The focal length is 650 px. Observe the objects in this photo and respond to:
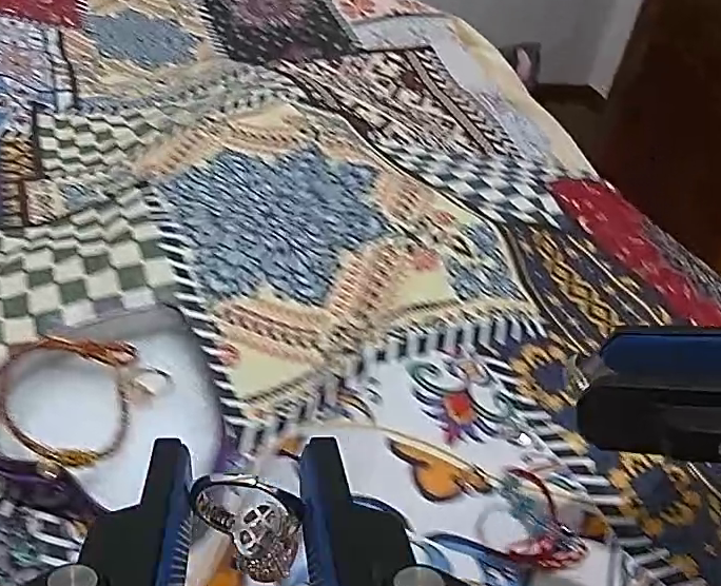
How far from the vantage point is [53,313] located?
0.279 metres

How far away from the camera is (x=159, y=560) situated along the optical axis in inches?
3.28

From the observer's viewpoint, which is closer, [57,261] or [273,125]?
[57,261]

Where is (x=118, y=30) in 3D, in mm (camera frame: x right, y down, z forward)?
(-249, -284, 616)

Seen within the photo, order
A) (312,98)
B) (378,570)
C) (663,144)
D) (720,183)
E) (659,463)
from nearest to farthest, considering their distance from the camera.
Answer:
(378,570), (659,463), (312,98), (720,183), (663,144)

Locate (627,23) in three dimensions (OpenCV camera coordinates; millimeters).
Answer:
(969, -924, 2001)

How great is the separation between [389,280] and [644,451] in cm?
18.8

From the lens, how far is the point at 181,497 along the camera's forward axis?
0.332ft

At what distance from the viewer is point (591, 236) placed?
41.4 cm

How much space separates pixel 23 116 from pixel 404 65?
40.2 cm

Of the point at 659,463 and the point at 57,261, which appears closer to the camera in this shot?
the point at 659,463

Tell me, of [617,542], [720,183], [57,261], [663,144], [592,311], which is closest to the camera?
[617,542]

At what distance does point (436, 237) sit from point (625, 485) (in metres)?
0.157

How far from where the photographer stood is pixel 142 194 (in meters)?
0.360

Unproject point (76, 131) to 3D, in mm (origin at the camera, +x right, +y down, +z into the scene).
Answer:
(-217, -128, 457)

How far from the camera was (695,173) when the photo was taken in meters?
1.813

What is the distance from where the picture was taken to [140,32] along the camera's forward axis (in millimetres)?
624

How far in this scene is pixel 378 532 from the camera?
3.70 inches

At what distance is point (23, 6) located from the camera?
1.836 ft

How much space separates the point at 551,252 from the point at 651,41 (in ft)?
6.393

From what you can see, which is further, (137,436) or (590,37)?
(590,37)

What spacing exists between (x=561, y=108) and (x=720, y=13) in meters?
0.707

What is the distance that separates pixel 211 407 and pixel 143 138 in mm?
267
